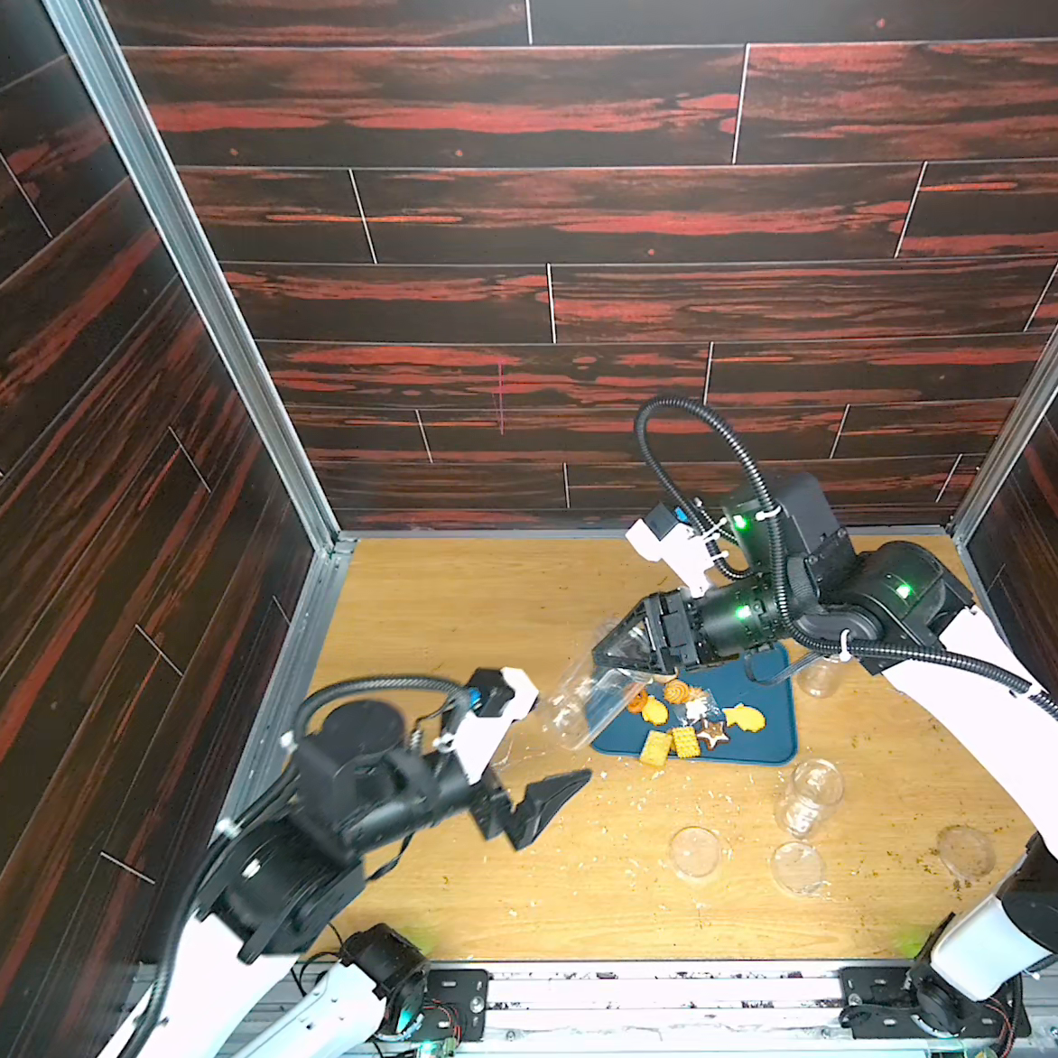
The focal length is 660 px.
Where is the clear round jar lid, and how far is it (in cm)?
(973, 859), 85.6 cm
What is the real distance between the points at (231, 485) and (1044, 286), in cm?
117.8
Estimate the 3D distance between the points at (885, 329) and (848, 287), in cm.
8.5
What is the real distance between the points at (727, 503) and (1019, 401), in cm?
80.4
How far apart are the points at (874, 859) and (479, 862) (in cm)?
51.2
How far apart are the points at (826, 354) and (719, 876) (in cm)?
73.8
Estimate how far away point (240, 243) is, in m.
0.849
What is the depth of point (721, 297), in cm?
89.4
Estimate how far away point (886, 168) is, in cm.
78.6
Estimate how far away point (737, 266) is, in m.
0.872
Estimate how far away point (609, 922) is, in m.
0.812
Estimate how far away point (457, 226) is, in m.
0.826
